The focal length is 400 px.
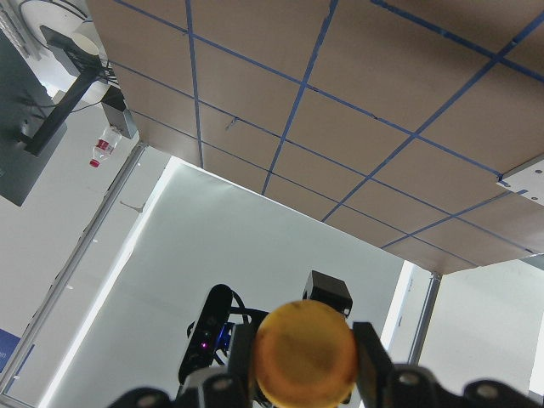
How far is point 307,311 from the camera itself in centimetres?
15.5

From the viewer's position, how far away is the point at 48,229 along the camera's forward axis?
2.41 meters

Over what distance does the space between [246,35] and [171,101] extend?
16.23 inches

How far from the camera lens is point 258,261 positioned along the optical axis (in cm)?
246.0

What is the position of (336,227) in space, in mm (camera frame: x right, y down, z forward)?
(226, 85, 1436)

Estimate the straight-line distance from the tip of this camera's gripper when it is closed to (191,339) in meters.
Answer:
0.20

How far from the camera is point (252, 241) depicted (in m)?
2.48

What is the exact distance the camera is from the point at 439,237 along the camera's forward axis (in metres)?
1.17

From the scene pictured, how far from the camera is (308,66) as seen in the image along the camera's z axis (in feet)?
2.35

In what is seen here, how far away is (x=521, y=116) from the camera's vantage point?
2.044ft

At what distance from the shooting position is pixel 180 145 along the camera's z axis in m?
1.31

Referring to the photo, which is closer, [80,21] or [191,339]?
[191,339]

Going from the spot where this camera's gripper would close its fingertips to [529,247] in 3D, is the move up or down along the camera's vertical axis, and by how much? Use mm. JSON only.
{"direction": "down", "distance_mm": 54}

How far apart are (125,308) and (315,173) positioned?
1.75 m

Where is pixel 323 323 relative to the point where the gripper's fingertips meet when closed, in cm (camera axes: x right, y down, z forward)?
(0.7, -1.2, -0.8)

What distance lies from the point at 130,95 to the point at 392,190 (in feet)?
2.52

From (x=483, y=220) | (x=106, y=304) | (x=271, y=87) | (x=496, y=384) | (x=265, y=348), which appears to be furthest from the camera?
(x=106, y=304)

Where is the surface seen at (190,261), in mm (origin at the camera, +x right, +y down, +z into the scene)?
(-510, 352, 2429)

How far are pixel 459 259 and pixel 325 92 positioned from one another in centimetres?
79.9

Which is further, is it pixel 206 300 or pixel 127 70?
pixel 127 70

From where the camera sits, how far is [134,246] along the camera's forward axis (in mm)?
2418

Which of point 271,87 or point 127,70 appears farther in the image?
point 127,70

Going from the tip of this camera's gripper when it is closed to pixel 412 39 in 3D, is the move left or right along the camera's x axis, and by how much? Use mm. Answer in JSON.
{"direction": "right", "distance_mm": 190}

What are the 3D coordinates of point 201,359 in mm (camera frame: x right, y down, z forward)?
(-61, 133, 338)

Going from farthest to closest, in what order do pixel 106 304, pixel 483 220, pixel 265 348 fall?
pixel 106 304 → pixel 483 220 → pixel 265 348

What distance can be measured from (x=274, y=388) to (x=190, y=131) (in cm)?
109.7

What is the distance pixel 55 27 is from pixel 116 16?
42.0 cm
